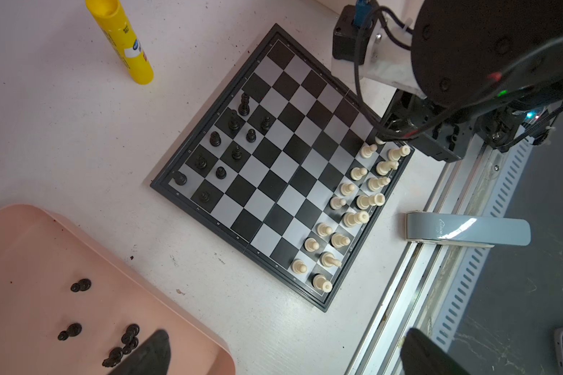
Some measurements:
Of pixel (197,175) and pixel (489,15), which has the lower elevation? Pixel (197,175) is lower.
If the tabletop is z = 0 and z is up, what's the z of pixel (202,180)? It's 0.020 m up.
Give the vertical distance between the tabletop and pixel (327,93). It's 0.020 m up.
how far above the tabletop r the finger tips The tips are 0.215 m up.
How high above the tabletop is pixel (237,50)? Its height is 0.000 m.
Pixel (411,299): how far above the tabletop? It's 0.000 m up.
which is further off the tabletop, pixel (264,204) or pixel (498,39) Pixel (498,39) is higher.
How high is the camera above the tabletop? It's 0.311 m up.
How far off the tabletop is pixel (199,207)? Its height is 0.021 m.
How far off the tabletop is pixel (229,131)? It's 0.020 m up.
